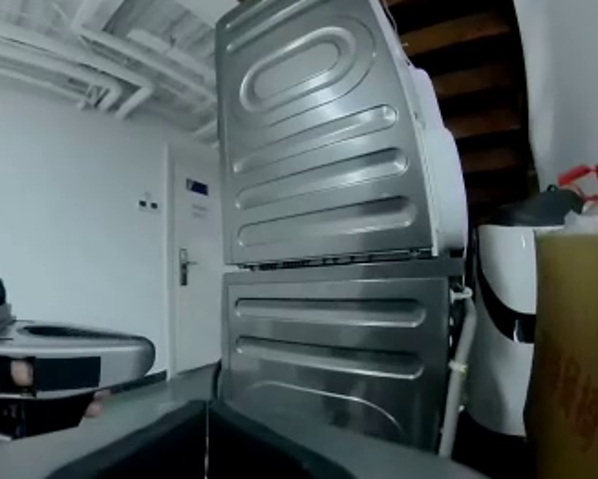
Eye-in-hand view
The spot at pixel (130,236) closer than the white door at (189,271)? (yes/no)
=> Yes
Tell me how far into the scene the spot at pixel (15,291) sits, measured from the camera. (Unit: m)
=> 1.003m
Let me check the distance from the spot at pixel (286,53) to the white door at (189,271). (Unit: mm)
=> 1962mm
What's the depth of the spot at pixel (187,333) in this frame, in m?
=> 2.102m
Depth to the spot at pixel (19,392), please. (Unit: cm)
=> 8.3cm
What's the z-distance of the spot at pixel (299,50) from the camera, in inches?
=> 24.2in
